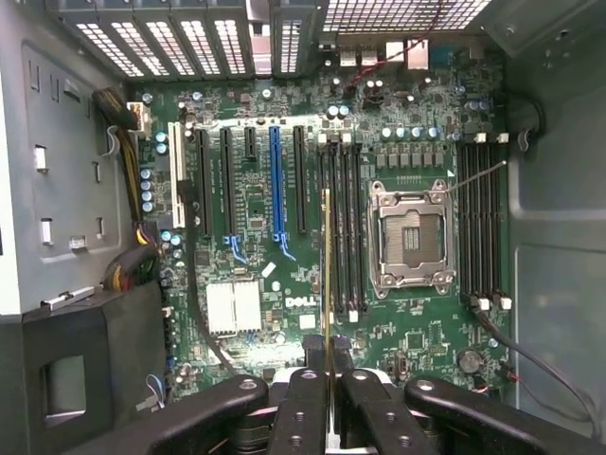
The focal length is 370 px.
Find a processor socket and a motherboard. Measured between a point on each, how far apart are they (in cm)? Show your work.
Processor socket: at (411, 245), depth ≈ 32.7 cm
Motherboard: at (318, 172), depth ≈ 32.1 cm
Gap across the image ≈ 10.3 cm
Depth gap = 32.7 - 32.1 = 0.6 cm
Distance = √(gap across the image² + depth gap²) = √(10.3² + 0.6²) = 10.3 cm
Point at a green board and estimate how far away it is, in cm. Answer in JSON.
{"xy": [419, 326], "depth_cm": 33.4}
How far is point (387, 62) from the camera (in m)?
0.30
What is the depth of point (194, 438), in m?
0.08
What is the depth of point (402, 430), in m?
0.08
